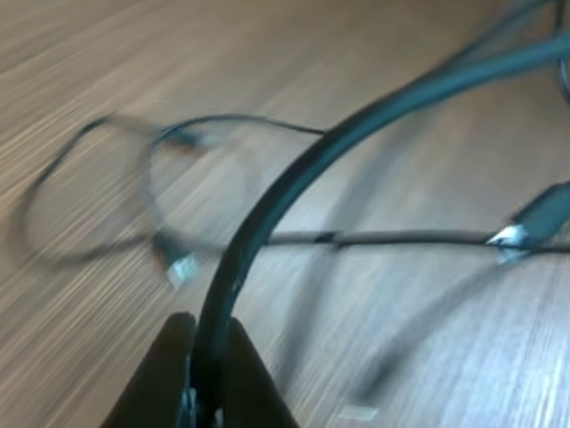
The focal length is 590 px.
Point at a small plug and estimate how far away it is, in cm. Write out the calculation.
Position in the image: (169, 250)
Edges: (163, 232), (188, 280)
Size in pixels = √((188 - 163)² + (280 - 232)²) = 54 px
True size ≈ 3.4 cm
Depth = focal length × true size / size in pixels = 590 × 3.4 / 54 = 37.1 cm
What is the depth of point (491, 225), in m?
0.50
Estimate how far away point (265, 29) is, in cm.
52.2
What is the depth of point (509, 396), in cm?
40.9
